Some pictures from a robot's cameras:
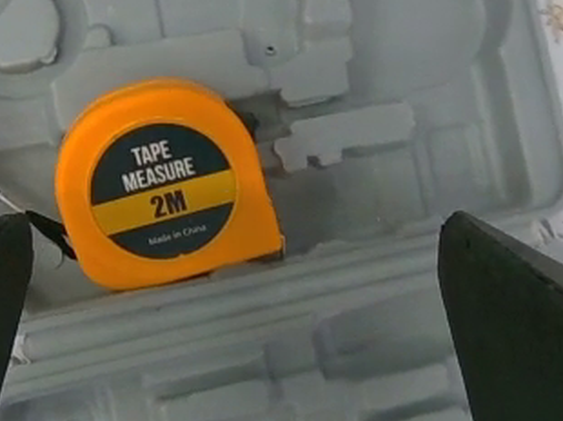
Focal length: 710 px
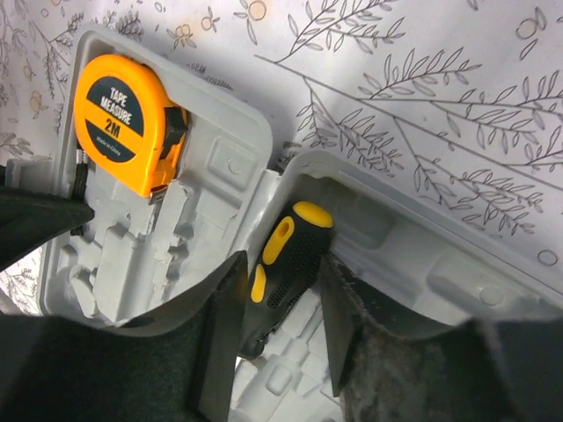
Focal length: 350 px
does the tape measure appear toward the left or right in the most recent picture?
left
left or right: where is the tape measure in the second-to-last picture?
left
